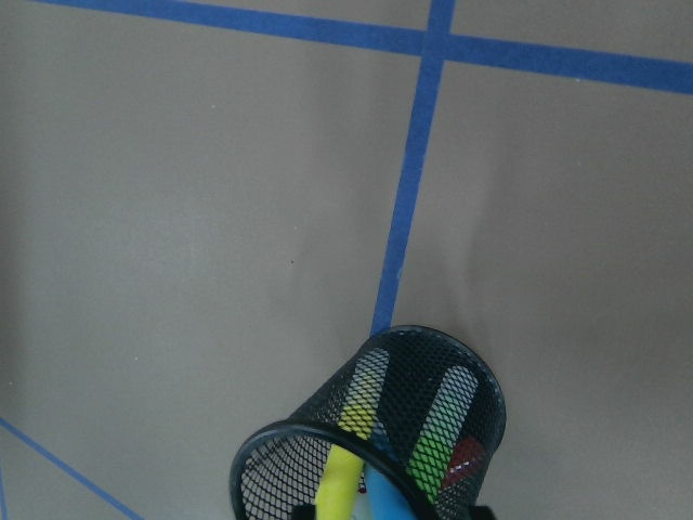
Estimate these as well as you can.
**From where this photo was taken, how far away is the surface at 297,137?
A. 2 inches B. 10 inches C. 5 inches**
B

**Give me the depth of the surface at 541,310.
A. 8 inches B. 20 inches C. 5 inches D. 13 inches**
A

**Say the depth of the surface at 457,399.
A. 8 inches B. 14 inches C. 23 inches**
A

